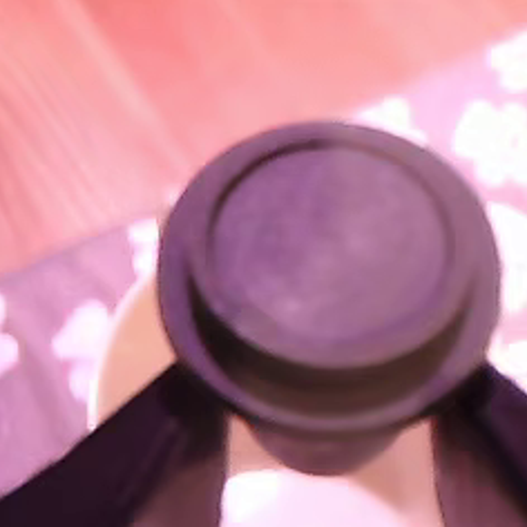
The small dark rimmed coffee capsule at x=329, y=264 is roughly 3 centimeters across.
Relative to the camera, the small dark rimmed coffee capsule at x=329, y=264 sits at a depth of 10 centimeters.
